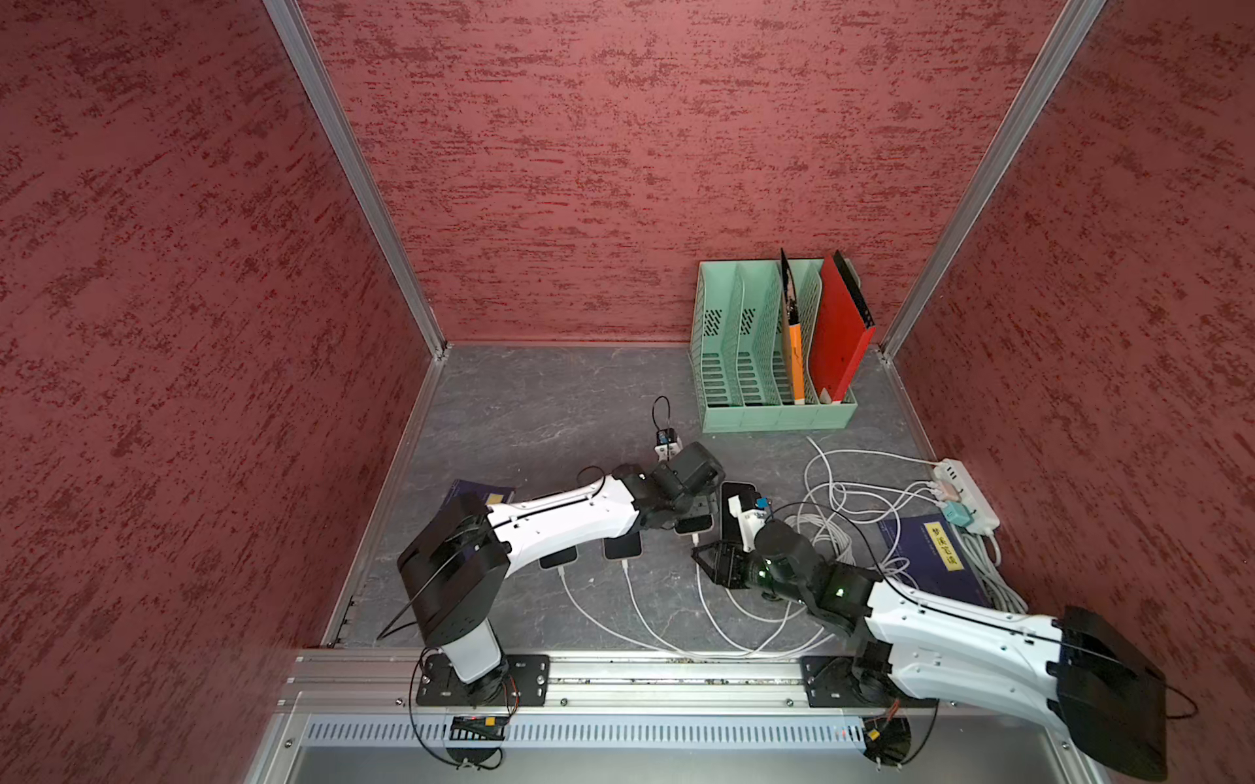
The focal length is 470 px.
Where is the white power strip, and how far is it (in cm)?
(983, 519), 90.1 cm
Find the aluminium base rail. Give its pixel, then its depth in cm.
(333, 722), 71.8 cm
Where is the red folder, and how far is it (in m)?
(846, 340), 0.866 m
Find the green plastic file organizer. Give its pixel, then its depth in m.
(741, 377), 1.156 m
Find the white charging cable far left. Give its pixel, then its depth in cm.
(579, 607), 82.7 cm
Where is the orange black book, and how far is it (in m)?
(793, 338), 0.864 m
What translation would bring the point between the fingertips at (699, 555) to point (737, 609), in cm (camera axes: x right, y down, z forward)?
6.7, 9.9, 1.4
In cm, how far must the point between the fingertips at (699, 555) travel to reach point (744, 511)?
12.1
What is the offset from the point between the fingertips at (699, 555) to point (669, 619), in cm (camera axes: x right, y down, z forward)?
-5.1, 11.6, 1.1
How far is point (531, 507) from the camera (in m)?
0.506
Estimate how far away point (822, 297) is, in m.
0.982
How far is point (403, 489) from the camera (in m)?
0.982
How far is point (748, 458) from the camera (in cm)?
102.8
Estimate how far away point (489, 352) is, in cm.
121.6
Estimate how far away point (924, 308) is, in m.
1.134
